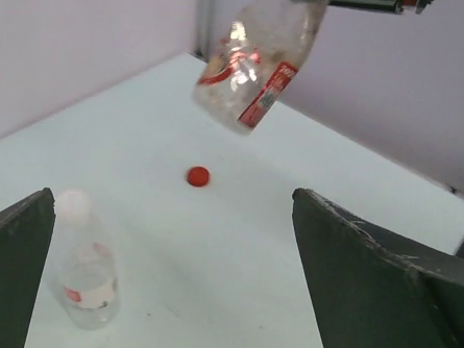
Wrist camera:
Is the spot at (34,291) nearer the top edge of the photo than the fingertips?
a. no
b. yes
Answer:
a
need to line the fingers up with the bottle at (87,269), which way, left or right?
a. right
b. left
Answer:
b
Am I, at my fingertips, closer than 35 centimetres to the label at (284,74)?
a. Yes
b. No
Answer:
a
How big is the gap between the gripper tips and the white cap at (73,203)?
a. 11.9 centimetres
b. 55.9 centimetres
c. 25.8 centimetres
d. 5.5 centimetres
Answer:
c
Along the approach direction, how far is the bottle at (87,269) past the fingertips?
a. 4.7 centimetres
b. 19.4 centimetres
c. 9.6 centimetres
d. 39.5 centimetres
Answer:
c
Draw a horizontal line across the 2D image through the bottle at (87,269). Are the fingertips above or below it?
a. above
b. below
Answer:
a
